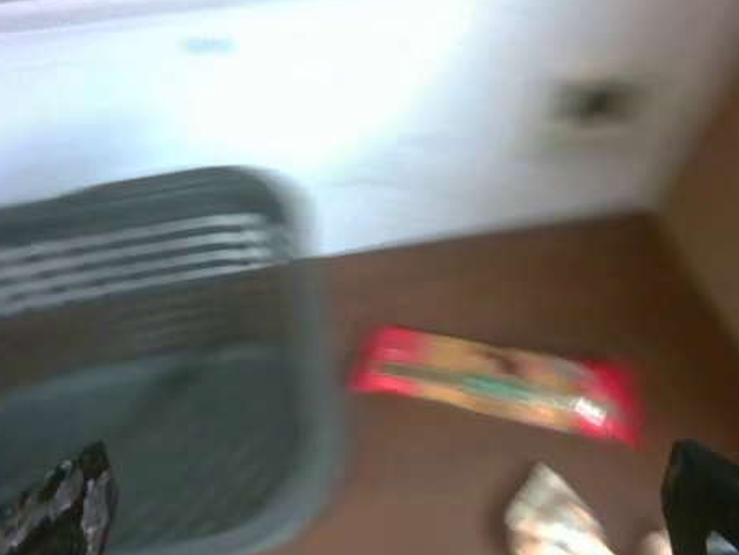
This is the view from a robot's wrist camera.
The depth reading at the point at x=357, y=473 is 58.7 cm.
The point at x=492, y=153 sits 64.6 cm from the camera.
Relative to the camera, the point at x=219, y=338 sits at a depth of 64.3 cm.
